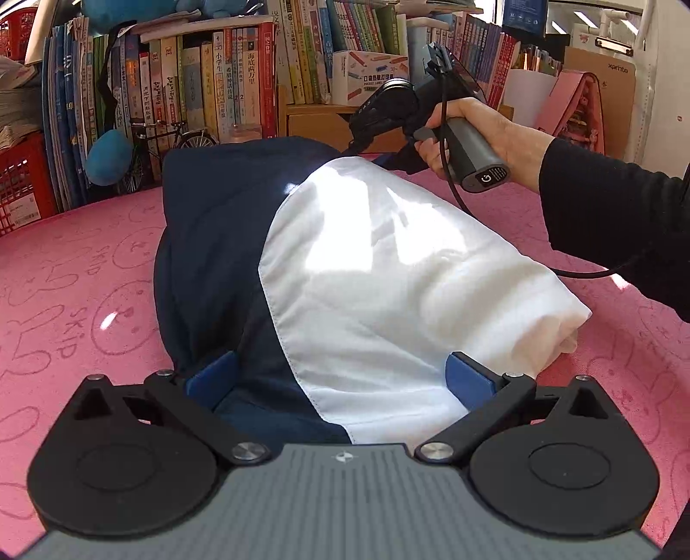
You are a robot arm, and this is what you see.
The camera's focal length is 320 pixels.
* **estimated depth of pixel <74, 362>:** 15 cm
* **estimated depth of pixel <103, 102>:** 30 cm
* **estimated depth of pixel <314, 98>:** 49 cm
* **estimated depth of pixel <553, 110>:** 45 cm
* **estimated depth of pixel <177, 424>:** 7 cm
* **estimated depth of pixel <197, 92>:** 40 cm
